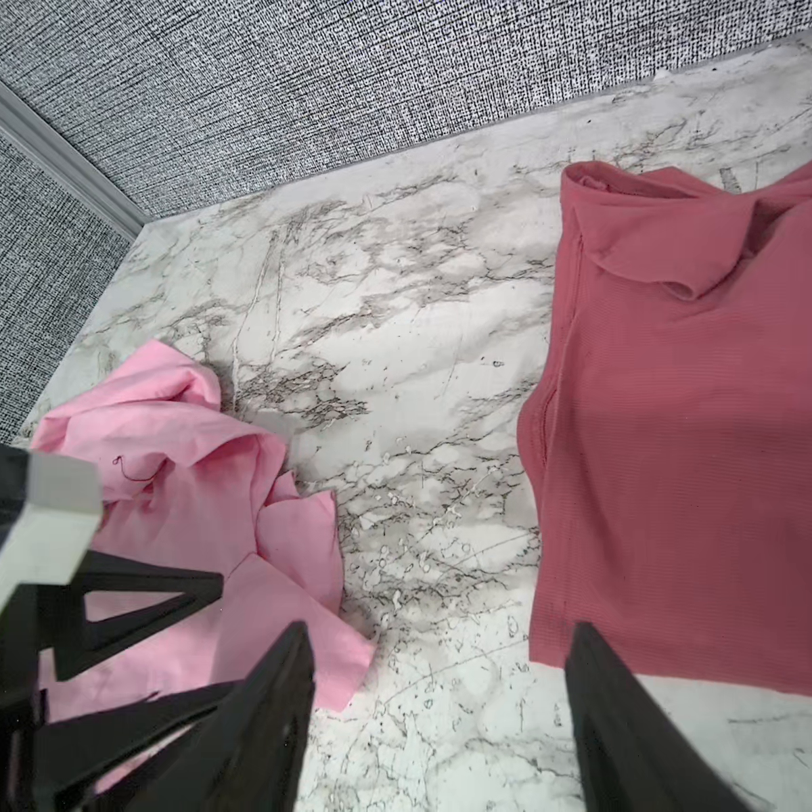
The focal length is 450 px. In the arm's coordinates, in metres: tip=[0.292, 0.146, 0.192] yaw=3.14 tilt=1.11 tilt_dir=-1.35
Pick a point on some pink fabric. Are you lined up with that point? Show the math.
Pink fabric: at (206, 505)
Spot straight below the gripper: (579, 689)
Gap right in the image ≈ -0.254 m
Gap up in the image ≈ 0.117 m
Image right, in the arm's axes = (cos(yaw), sin(yaw)) = (cos(3.14), sin(3.14)) = (-1.000, 0.002)
Image up, in the arm's axes = (-sin(yaw), cos(yaw)) = (-0.002, -1.000)
Move = gap right × image right + gap up × image up = -0.254 × (-1.000, 0.002) + 0.117 × (-0.002, -1.000) = (0.254, -0.118) m
Target = tip + move = (0.292, 0.146) + (0.254, -0.118) = (0.546, 0.028) m
Distance to move = √(0.254² + (-0.118)²) = 0.280 m
Lined up (within 0.02 m)? 0.280 ≥ 0.02, so no
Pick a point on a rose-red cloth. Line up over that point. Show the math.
Rose-red cloth: at (783, 398)
Spot straight below the gripper: (579, 689)
Gap right in the image ≈ 0.111 m
Gap up in the image ≈ 0.090 m
Image right, in the arm's axes = (cos(yaw), sin(yaw)) = (cos(3.14), sin(3.14)) = (-1.000, 0.002)
Image up, in the arm's axes = (-sin(yaw), cos(yaw)) = (-0.002, -1.000)
Move = gap right × image right + gap up × image up = 0.111 × (-1.000, 0.002) + 0.090 × (-0.002, -1.000) = (-0.111, -0.090) m
Target = tip + move = (0.292, 0.146) + (-0.111, -0.090) = (0.181, 0.056) m
Distance to move = √((-0.111)² + (-0.090)²) = 0.143 m
Lined up already (within 0.02 m)? 0.143 ≥ 0.02, so no
